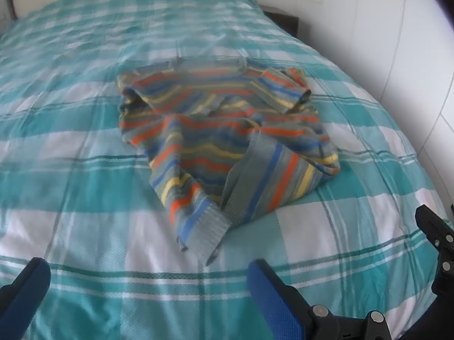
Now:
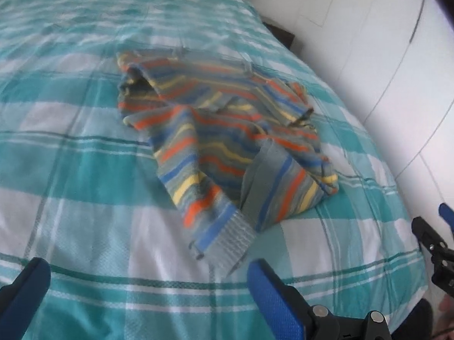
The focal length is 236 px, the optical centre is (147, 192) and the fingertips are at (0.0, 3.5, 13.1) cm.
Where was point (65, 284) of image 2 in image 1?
[74, 280]
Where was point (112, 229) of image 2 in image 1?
[113, 233]
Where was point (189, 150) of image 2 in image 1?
[172, 156]
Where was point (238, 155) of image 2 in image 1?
[229, 152]
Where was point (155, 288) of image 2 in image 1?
[148, 279]
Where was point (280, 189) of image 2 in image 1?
[273, 177]
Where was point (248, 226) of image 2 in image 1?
[222, 216]
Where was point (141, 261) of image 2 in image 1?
[136, 257]
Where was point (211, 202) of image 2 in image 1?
[191, 199]
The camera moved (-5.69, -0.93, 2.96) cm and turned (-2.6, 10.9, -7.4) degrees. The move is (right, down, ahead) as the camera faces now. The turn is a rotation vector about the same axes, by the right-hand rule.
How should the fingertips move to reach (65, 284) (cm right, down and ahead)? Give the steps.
In image 1: (74, 280)
Lens distortion: large, but it has little effect on this depth
Corrected for the turn = (74, 280) rotated by (2.6, -10.9, 7.4) degrees = (12, 261)
Parallax in x = 12 - 65 = -53 px
Pixels from centre = 12 - 147 = -135 px
Depth = (focal length * move right - pixels from centre * move ahead) / parallax = (236 * (-5.69) - (-135) * 2.96) / (-53) = (-1342.84 - (-399.6)) / (-53) = -943.24 / (-53) = 17.8 cm
Right of the camera ≈ -6.8 cm
Down from the camera ≈ 7.6 cm
Offset = (right, down, depth) - fingertips = (-6.8, 7.6, 17.8) - (0.0, 3.5, 13.1) = (-6.8, 4.1, 4.7) cm
Between the fingers? no
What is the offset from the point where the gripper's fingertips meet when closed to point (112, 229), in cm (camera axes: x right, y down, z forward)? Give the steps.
In image 1: (113, 233)
Lens distortion: small
Corrected for the turn = (113, 233) rotated by (2.6, -10.9, 7.4) degrees = (61, 216)
Parallax in x = 61 - 112 = -51 px
Pixels from centre = 61 - 147 = -86 px
Depth = (focal length * move right - pixels from centre * move ahead) / parallax = (236 * (-5.69) - (-86) * 2.96) / (-51) = (-1342.84 - (-254.56)) / (-51) = -1088.28 / (-51) = 21.3 cm
Right of the camera = (x - centre x) * depth / focal length = (112 - 147) * 21.3 / 236 = -3.2 cm
Down from the camera = (y - centre y) * depth / focal length = (229 - 192) * 21.3 / 236 = 3.3 cm
Offset = (right, down, depth) - fingertips = (-3.2, 3.3, 21.3) - (0.0, 3.5, 13.1) = (-3.2, -0.2, 8.2) cm
Between the fingers? no
